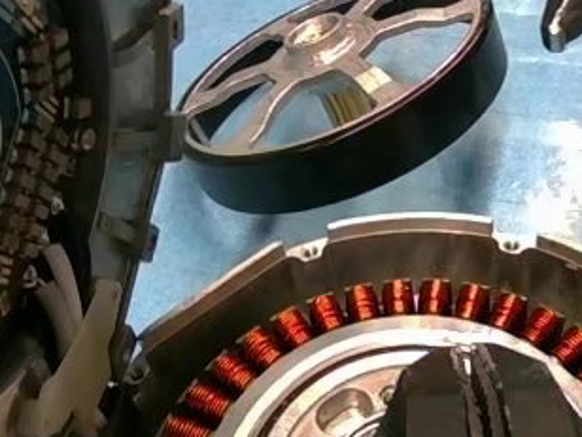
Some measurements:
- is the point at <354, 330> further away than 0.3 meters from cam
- No
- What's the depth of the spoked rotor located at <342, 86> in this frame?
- 0.172 meters
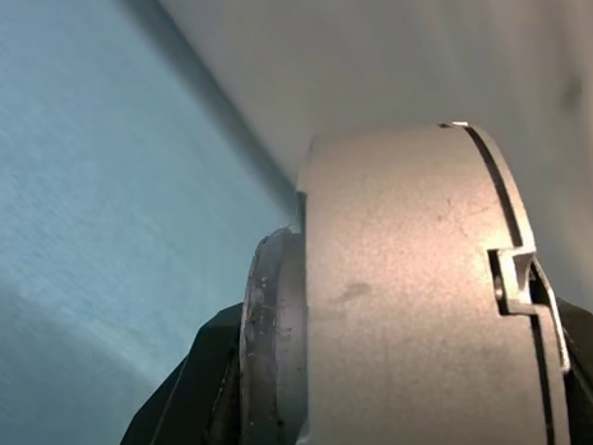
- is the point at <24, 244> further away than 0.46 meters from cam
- No
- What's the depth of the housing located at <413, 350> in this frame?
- 0.060 meters
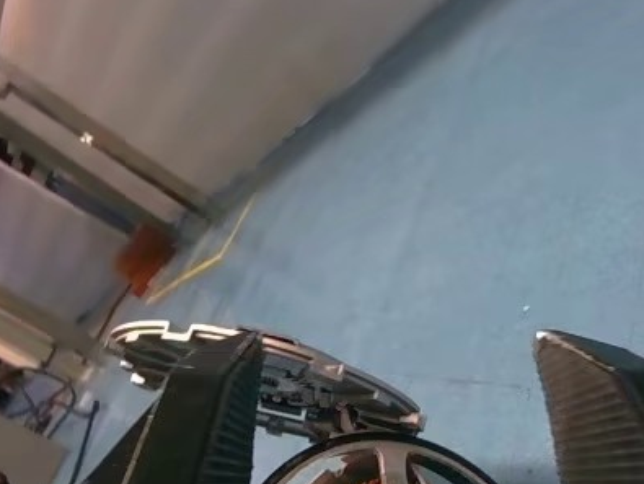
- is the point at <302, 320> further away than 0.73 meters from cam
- No
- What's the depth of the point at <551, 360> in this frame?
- 0.096 meters
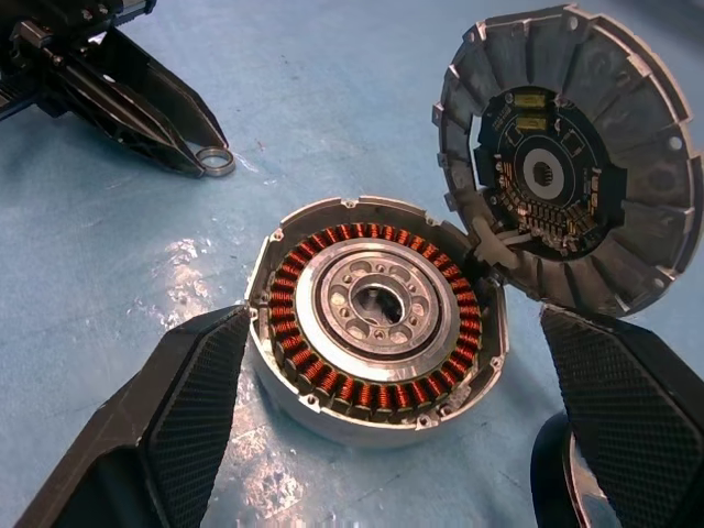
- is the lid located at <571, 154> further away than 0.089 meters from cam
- Yes
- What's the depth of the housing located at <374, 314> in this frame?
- 0.159 meters
